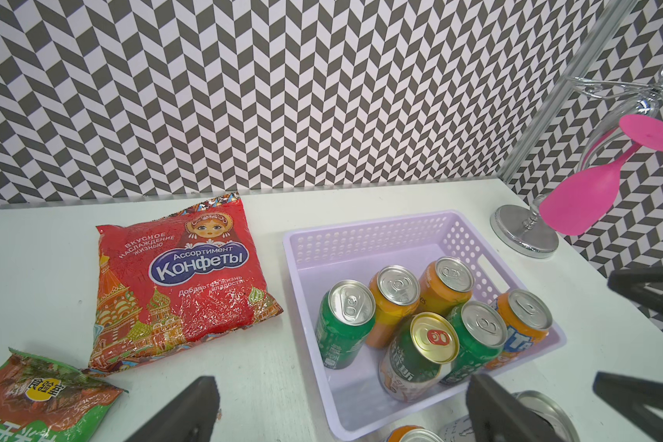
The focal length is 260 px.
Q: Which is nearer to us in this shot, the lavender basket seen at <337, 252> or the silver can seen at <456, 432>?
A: the silver can
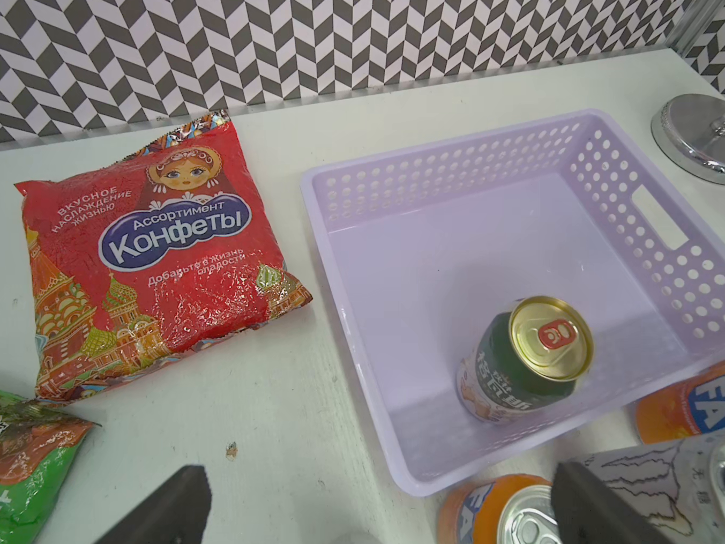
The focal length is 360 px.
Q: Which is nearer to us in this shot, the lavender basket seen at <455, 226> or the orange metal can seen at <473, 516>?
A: the orange metal can
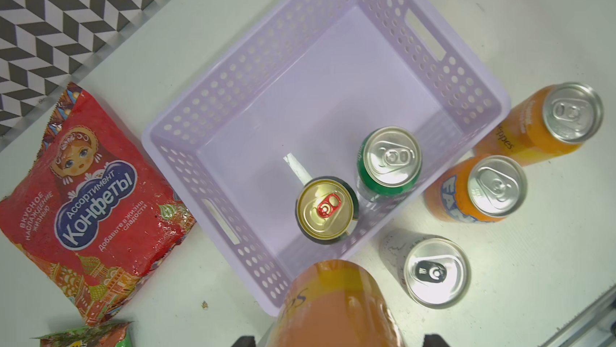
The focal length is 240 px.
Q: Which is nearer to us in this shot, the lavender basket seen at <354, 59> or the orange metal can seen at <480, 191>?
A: the orange metal can
